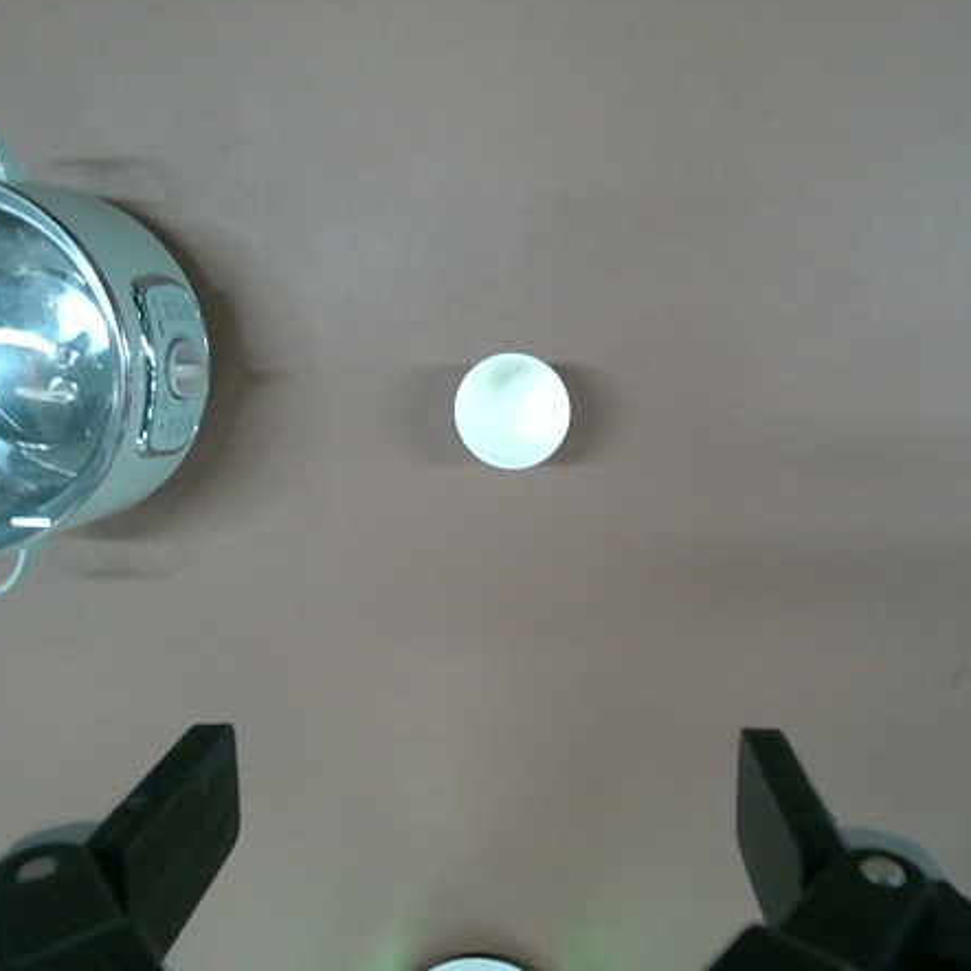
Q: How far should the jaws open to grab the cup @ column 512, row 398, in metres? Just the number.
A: 0.076
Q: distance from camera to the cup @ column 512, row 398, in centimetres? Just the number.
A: 56.8
